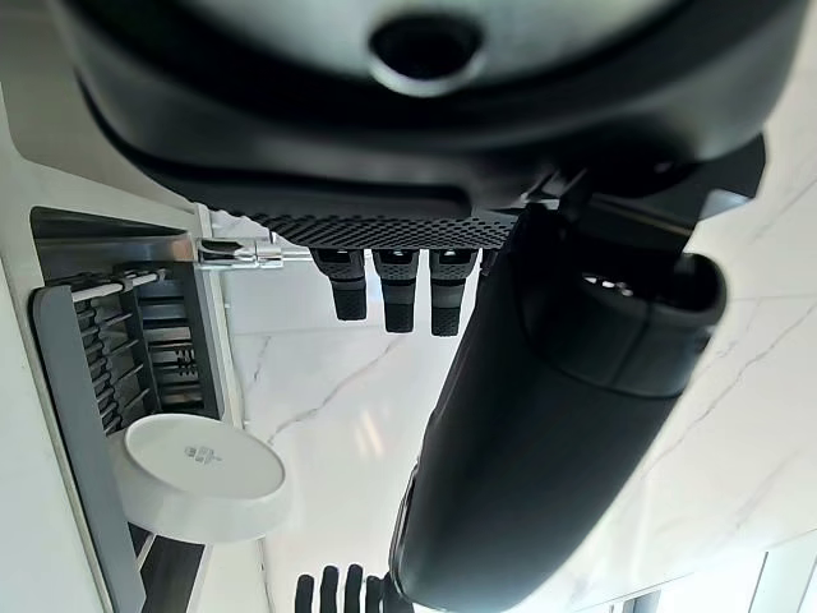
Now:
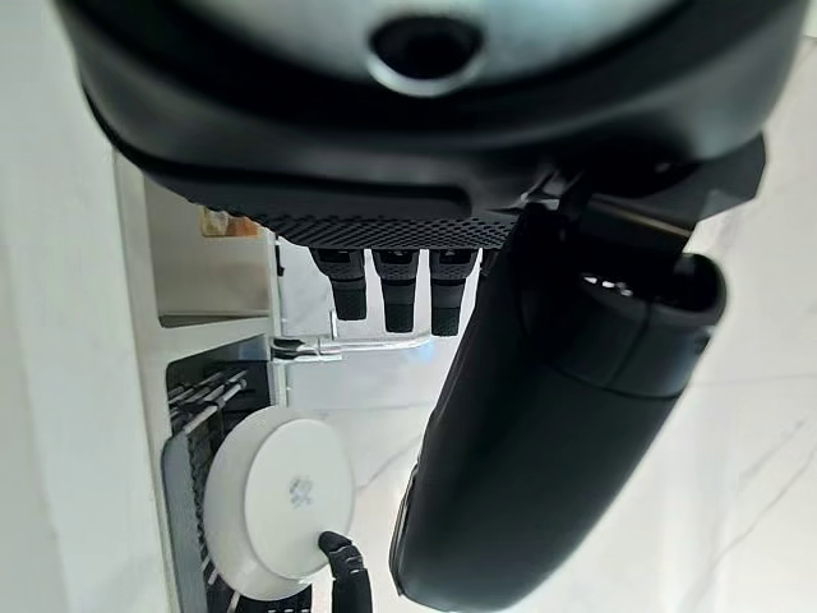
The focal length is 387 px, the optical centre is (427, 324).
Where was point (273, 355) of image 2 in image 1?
[202, 259]
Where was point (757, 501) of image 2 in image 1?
[688, 414]
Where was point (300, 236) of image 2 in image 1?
on the gripper
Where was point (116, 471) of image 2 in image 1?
out of view
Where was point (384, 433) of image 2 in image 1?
[338, 355]
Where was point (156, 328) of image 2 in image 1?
[13, 158]
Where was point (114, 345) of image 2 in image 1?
out of view
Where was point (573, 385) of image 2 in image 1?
on the gripper
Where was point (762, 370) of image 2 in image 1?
hidden
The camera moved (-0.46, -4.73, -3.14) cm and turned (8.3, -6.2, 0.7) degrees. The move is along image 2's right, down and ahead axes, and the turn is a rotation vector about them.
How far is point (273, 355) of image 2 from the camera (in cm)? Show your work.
Match in image 1: (202, 259)
Lens distortion: small
With the camera's turn undone = (202, 259) rotated by (-8.3, 6.2, -0.7) degrees = (257, 320)
Shift in y = 320 − 355 = -35 px
Pixels from centre = 320 − 324 = -4 px
Depth = (focal length × move down − pixels from centre × move ahead) / shift = (387 × (-4.73) − (-4) × (-3.14)) / (-35) = (-1830.51 − 12.56) / (-35) = -1843.07 / (-35) = 52.7 cm
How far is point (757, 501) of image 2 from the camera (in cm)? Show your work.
Match in image 1: (688, 414)
Lens distortion: small
With the camera's turn undone = (688, 414) rotated by (-8.3, 6.2, -0.7) degrees = (771, 483)
Shift in y = 483 − 501 = -18 px
Pixels from centre = 483 − 324 = 159 px
Depth = (focal length × move down − pixels from centre × move ahead) / shift = (387 × (-4.73) − 159 × (-3.14)) / (-18) = (-1830.51 − (-499.26)) / (-18) = -1331.25 / (-18) = 74.0 cm
